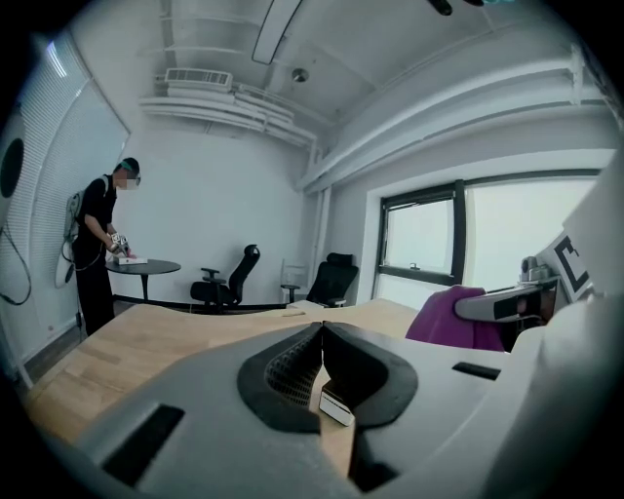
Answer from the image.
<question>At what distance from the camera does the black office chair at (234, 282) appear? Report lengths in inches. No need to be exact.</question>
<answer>62</answer>
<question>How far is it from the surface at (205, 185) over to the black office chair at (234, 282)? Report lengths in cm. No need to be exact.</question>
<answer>134</answer>
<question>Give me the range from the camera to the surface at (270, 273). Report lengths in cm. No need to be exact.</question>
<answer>209</answer>
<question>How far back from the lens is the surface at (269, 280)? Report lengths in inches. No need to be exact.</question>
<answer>82</answer>
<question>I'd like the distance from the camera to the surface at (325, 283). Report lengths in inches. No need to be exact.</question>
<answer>65</answer>
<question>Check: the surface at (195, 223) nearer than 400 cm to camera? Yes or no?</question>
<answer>yes</answer>
